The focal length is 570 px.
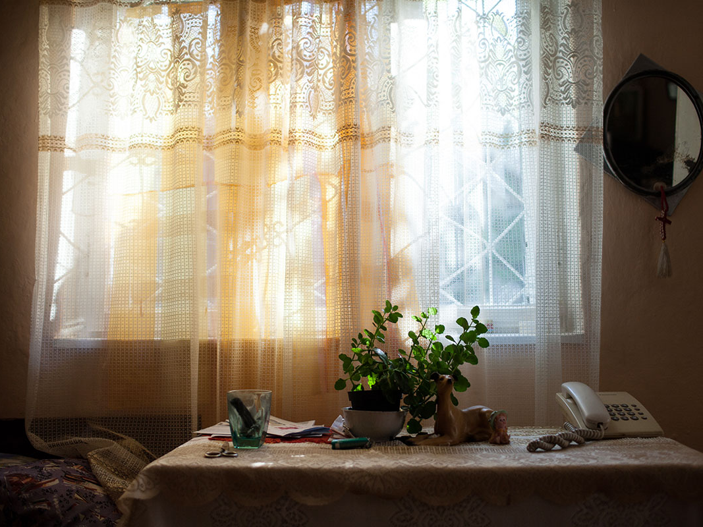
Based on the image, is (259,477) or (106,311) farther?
(106,311)

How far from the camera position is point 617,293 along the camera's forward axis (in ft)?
6.96

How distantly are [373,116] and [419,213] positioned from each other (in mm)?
388

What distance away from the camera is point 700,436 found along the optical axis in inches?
80.1

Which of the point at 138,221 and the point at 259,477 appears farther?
the point at 138,221

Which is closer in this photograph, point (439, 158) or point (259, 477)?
point (259, 477)

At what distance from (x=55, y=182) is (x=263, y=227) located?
795 mm

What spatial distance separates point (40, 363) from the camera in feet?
6.87

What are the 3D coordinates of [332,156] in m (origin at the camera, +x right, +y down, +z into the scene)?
(-0.07, -0.39, 2.09)

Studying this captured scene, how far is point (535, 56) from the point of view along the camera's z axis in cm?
209

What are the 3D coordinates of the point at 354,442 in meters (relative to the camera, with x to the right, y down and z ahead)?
(0.01, 0.41, 1.31)

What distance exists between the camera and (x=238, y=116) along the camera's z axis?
6.97ft

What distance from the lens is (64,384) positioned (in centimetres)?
209

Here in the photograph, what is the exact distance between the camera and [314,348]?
2039 mm

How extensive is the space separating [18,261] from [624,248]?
2.32 meters

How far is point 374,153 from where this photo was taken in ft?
6.73

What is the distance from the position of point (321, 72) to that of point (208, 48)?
0.44 meters

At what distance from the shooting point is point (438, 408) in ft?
4.54

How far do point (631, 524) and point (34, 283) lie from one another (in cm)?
211

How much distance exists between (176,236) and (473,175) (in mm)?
1096

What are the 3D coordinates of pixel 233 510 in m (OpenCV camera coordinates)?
(-0.23, 0.48, 1.11)
